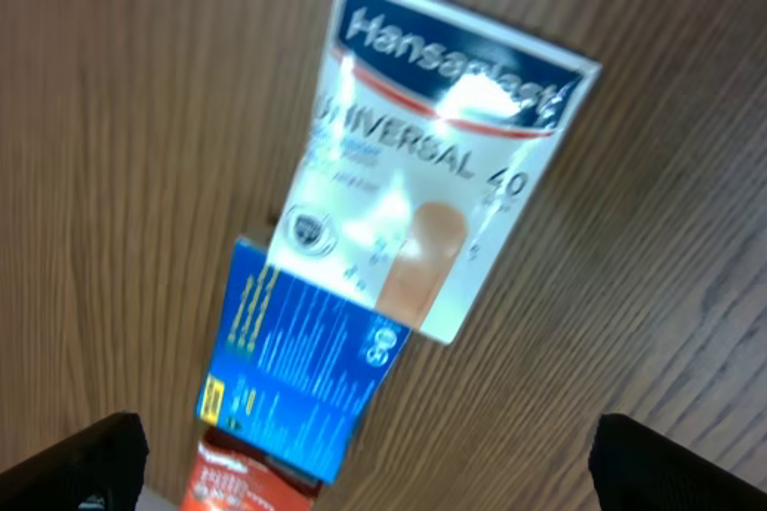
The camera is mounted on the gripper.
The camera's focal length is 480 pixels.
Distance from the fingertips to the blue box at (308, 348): 117 mm.
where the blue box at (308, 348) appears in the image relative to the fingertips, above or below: Above.
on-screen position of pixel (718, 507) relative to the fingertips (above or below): Below.
